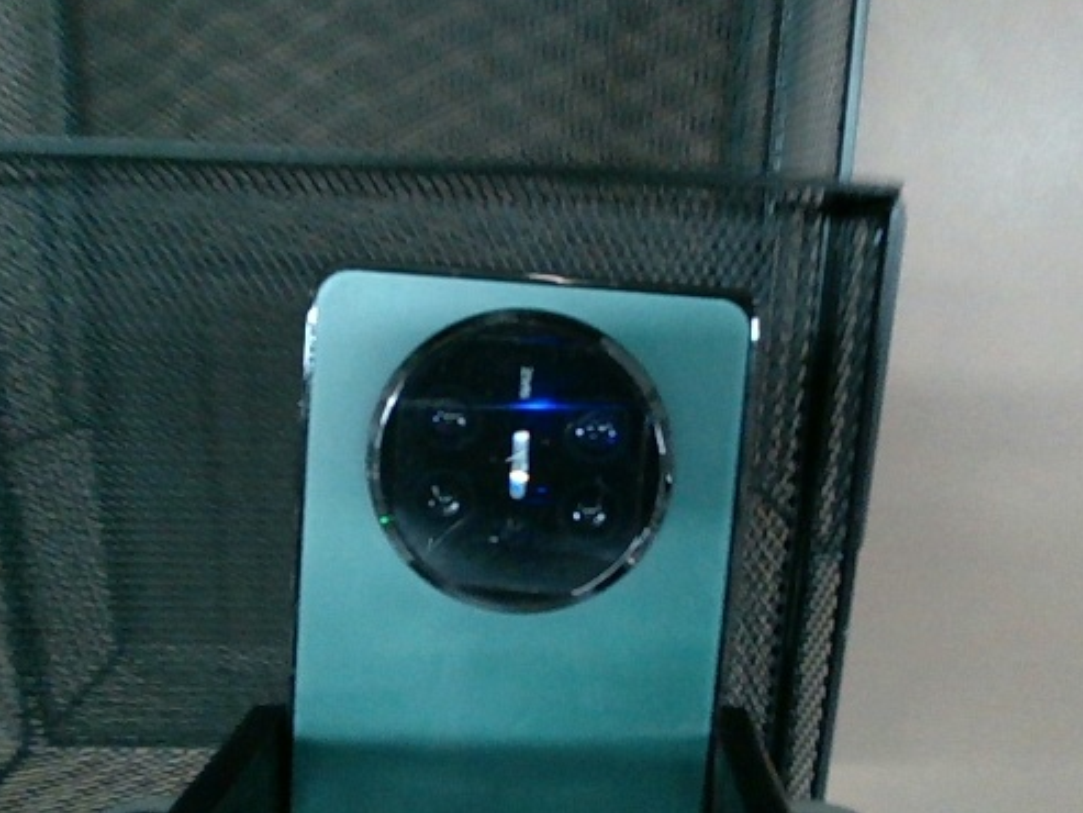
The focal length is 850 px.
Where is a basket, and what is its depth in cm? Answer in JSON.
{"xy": [117, 229], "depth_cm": 30.9}
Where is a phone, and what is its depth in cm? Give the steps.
Position in the image: (517, 627)
Endpoints: (297, 612), (721, 628)
Apparent size = sqrt((721 - 297)^2 + (628 - 612)^2) = 424 px
True size: about 7.1 cm
Depth = focal length * true size / apparent size = 850 * 7.1 / 424 = 14.2 cm
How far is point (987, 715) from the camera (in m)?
0.382
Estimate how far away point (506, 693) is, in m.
0.142
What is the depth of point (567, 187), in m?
0.181
